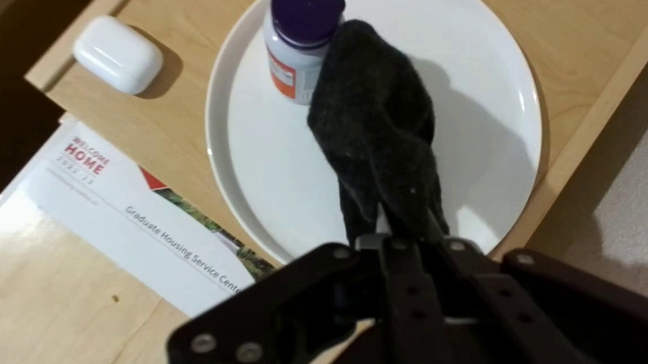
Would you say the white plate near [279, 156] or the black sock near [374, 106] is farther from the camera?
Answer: The white plate, it's more distant.
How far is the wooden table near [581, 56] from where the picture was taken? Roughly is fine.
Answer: That's 34 centimetres.
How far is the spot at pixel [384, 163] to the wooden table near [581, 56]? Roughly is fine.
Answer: Just about 29 centimetres.
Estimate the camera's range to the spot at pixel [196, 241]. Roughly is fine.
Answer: Maybe 35 centimetres.
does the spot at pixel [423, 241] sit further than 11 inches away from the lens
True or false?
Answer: False.
